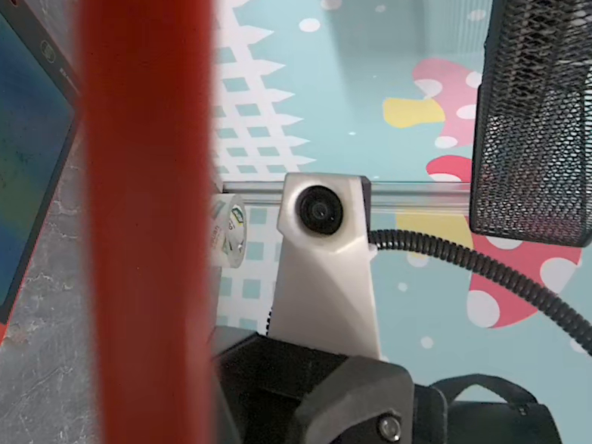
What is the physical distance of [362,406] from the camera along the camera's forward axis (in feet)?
0.646

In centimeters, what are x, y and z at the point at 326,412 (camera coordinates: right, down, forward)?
(0.7, 5.6, 18.4)

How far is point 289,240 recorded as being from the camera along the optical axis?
0.250 metres

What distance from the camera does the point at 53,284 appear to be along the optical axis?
421 millimetres

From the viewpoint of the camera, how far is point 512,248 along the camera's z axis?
2.731 feet

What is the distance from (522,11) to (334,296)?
0.524 feet

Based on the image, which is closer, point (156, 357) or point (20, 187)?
point (156, 357)

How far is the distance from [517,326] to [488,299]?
0.139ft

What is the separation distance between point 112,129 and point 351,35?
21.30 inches

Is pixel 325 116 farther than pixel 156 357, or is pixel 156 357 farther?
pixel 325 116

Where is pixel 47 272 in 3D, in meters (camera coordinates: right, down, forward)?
(-0.213, 0.044, 0.412)

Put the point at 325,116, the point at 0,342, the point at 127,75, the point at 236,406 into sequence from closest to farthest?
the point at 127,75
the point at 236,406
the point at 0,342
the point at 325,116

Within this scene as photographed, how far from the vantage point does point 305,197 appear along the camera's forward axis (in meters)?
0.254

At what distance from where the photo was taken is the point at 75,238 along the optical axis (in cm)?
45.4

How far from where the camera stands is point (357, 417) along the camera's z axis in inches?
7.64

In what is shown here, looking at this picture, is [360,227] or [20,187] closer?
[360,227]

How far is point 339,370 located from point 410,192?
69.4cm

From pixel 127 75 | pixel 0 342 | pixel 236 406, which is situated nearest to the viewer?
pixel 127 75

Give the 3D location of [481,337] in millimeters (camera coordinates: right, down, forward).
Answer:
(235, 137, 827)

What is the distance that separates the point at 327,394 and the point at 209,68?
160 millimetres

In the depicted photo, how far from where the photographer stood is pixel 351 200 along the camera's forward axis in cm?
24.8

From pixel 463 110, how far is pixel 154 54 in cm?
67.7

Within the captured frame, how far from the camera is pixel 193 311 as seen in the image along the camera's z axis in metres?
0.053
